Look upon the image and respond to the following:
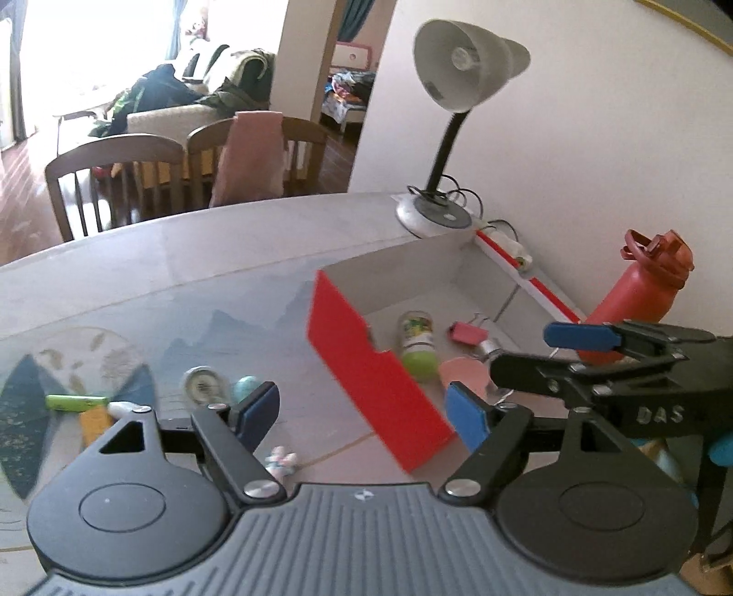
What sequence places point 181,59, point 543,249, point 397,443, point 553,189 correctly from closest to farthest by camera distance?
point 397,443 < point 553,189 < point 543,249 < point 181,59

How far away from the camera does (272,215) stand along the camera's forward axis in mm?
582

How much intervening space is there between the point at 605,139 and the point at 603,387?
0.659 meters

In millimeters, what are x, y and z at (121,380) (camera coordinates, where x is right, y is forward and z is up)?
(-272, 309, -83)

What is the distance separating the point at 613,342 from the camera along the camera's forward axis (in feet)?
0.554

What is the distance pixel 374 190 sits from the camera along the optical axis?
116.6 cm

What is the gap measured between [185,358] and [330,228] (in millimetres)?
344

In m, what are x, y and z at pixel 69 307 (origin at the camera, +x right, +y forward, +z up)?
(-0.406, 0.345, -0.002)

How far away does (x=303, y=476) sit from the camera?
11.70 inches

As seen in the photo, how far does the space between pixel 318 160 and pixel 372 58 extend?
451.9cm

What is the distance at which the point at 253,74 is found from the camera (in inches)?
60.77

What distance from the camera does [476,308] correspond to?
1.719 ft

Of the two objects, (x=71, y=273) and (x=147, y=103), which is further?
(x=147, y=103)

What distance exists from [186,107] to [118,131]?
487 millimetres

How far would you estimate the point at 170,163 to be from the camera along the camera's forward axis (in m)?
0.758

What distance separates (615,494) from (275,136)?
1.088m

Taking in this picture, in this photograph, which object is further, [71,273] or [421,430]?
[71,273]

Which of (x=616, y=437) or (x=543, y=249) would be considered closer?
(x=616, y=437)

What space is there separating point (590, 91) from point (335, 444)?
2.532 ft

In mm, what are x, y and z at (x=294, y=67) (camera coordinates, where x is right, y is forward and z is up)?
(-403, 1630, 1399)

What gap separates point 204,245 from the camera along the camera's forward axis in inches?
19.30

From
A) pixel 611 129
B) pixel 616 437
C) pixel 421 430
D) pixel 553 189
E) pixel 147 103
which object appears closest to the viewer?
pixel 616 437

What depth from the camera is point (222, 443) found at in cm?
7.6
